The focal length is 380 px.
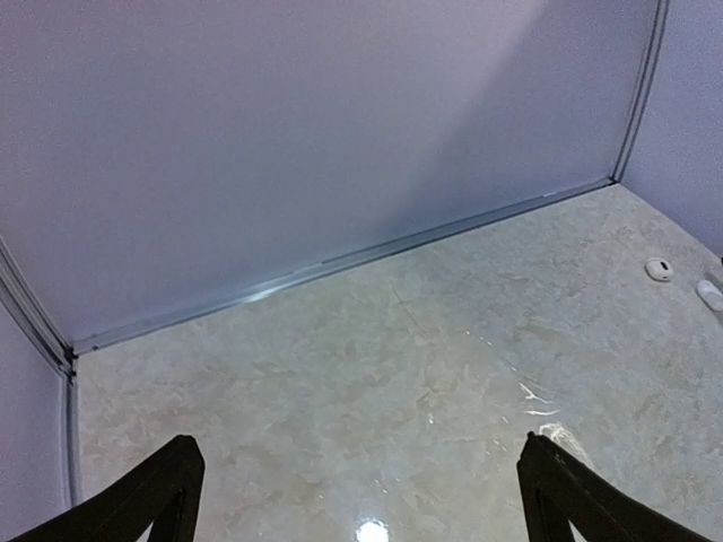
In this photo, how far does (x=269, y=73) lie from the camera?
0.361 meters

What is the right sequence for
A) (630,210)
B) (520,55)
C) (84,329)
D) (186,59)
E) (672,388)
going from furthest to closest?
(630,210) > (520,55) > (84,329) > (672,388) > (186,59)

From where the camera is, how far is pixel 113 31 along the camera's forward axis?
259mm

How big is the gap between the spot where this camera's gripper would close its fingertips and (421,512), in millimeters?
264

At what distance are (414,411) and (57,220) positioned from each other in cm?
43.8

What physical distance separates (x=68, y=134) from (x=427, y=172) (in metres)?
0.465

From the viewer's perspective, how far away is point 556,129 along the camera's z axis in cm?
62.2

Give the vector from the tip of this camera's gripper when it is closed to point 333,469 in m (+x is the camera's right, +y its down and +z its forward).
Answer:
(-0.023, 0.136, 0.231)

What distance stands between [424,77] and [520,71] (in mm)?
184

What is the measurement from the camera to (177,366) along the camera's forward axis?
403 mm

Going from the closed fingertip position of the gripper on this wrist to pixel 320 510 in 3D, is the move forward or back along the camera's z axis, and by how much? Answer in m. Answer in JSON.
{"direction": "forward", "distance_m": 0.199}

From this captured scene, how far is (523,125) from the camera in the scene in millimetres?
576

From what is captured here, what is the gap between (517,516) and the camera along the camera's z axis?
0.279 m

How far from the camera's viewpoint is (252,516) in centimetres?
28.4

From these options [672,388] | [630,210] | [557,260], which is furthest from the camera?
[630,210]

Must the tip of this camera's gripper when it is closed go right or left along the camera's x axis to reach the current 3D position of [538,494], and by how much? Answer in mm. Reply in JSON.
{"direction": "right", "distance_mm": 47}

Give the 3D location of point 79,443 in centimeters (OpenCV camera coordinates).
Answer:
(-30.7, 19.5, 31.6)

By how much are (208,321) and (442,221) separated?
0.396 m

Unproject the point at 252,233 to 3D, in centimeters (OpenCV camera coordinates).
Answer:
(-13.4, -4.1, 47.3)

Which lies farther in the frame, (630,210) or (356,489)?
(630,210)

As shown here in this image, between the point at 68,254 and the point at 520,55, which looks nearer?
the point at 68,254

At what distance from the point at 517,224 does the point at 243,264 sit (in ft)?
1.481

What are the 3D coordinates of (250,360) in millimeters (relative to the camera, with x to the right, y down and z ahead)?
(-122, 108, 416)

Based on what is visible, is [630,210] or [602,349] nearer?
[602,349]

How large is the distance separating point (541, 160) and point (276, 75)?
52.0cm

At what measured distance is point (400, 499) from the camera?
0.300 metres

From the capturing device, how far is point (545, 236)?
596 millimetres
